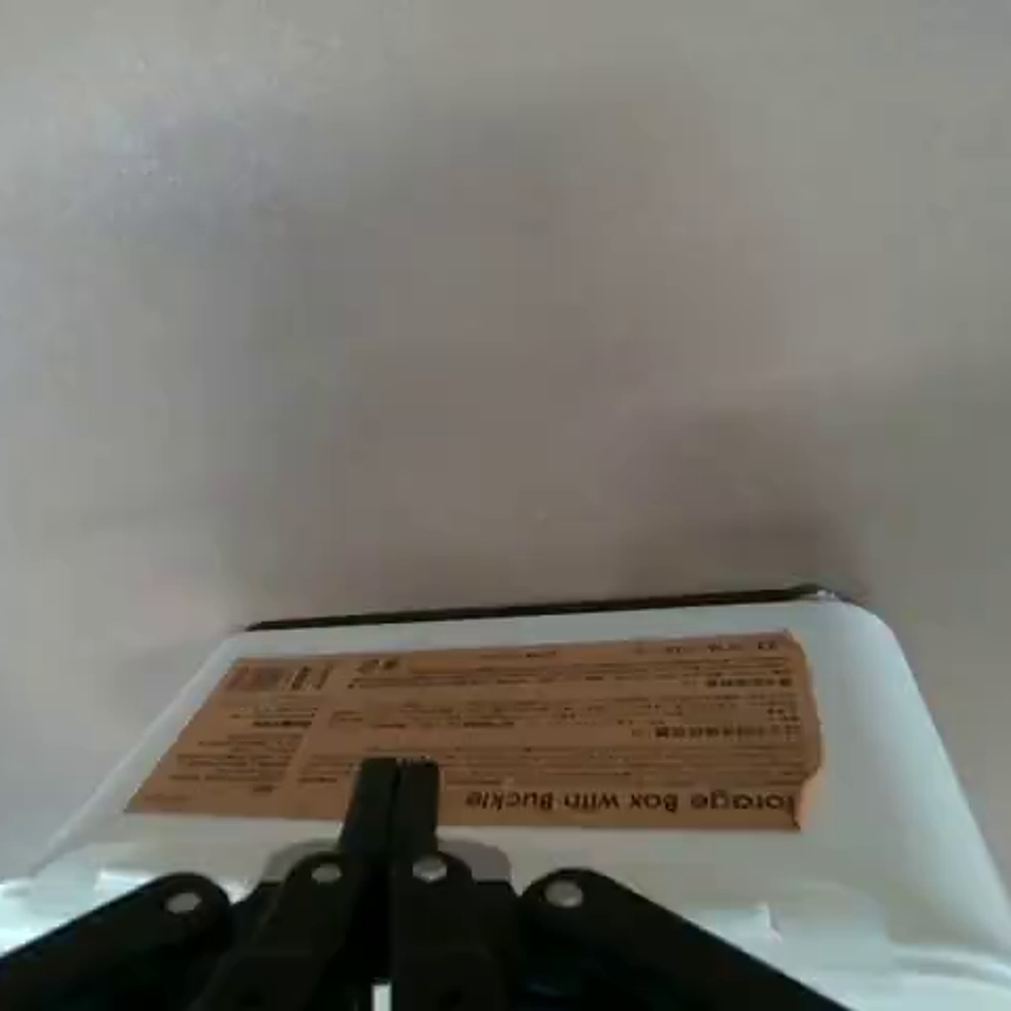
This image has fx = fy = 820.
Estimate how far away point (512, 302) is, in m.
0.19
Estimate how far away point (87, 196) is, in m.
0.20
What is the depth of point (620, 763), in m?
0.17
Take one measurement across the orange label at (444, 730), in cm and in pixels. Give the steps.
Physical span ≈ 15.2 cm
Opposite edges: (184, 730), (818, 730)
Span in the image = 818 − 184 = 634 px
